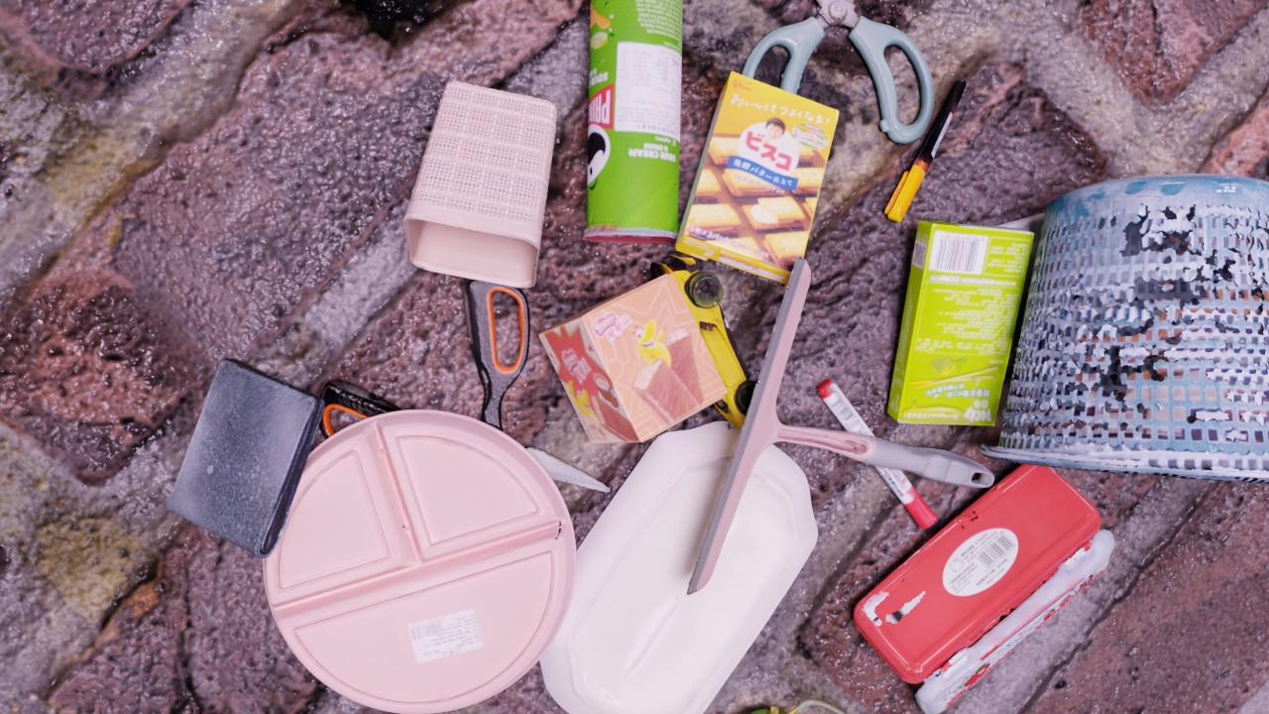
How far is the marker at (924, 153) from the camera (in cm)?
71.7
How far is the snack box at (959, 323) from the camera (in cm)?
70.4
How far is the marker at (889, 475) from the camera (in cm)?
72.5
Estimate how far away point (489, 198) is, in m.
0.589
